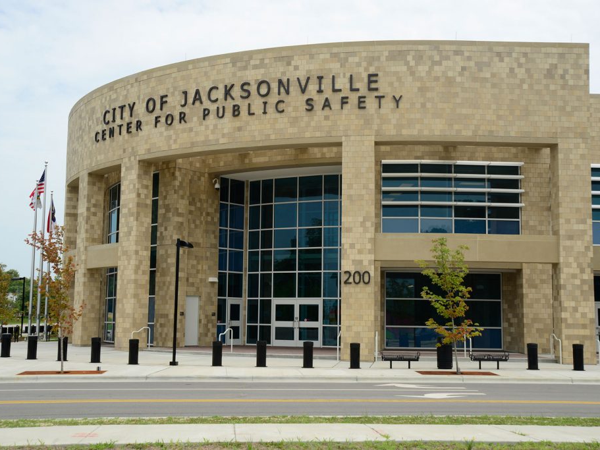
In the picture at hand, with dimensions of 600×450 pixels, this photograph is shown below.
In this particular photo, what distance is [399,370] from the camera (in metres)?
22.7

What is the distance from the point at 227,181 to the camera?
34303 millimetres

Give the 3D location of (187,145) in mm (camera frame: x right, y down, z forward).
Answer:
(-5087, -3569, 29049)

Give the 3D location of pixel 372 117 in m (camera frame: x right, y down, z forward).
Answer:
(3.00, -4.44, 26.63)

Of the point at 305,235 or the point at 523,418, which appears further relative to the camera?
the point at 305,235

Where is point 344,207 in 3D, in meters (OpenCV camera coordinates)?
(1.81, -0.70, 26.36)

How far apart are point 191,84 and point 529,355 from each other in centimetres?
1839

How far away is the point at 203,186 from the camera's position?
33.2m

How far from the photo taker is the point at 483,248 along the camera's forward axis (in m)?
26.4

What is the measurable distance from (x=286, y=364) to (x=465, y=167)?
498 inches

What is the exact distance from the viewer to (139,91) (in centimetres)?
3109

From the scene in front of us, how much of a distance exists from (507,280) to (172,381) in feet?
57.6

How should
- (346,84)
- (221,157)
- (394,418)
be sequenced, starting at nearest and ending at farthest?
(394,418)
(346,84)
(221,157)

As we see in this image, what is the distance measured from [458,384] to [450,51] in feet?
46.2

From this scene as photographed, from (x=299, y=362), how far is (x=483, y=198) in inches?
465

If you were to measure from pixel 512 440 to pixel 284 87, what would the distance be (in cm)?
2021

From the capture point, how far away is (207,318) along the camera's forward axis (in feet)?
106

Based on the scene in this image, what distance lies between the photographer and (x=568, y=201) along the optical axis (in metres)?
26.2

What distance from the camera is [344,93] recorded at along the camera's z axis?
27.0m

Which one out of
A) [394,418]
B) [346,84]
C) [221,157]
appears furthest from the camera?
[221,157]

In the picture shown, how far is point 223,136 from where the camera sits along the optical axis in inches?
1116

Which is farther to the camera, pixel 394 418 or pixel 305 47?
pixel 305 47

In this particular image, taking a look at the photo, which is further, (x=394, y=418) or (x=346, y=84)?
(x=346, y=84)
